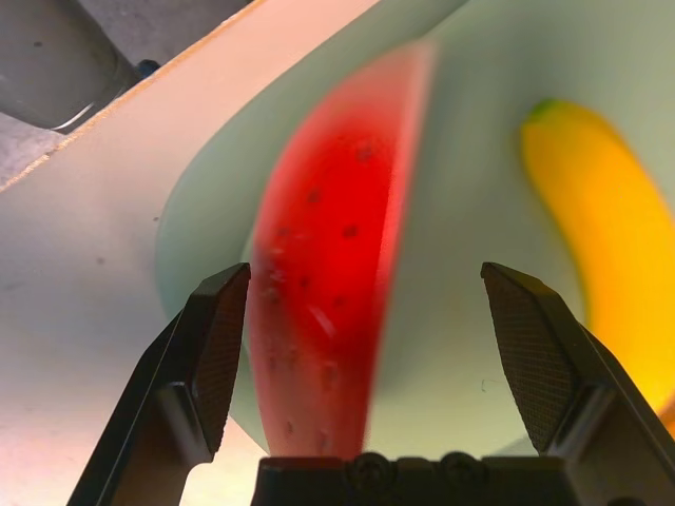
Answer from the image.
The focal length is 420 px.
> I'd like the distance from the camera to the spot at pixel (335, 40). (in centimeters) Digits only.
14
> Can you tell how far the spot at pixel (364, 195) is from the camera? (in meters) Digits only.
0.13
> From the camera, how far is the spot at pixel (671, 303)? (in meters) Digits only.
0.20
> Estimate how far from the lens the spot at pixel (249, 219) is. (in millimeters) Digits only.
147
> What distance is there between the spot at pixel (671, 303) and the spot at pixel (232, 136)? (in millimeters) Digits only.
213
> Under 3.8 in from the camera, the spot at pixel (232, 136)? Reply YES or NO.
NO
